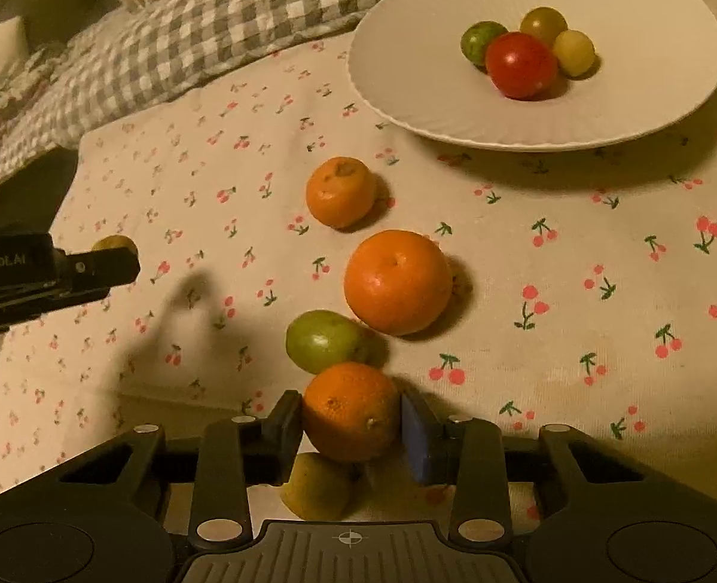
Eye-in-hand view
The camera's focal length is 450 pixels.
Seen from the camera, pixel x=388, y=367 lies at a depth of 17.8cm.
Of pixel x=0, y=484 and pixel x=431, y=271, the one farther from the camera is pixel x=0, y=484.
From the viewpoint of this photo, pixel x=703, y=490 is 10.5cm away.
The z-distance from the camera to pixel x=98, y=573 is 4.2cm.
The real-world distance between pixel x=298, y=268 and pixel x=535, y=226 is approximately 11.4cm.
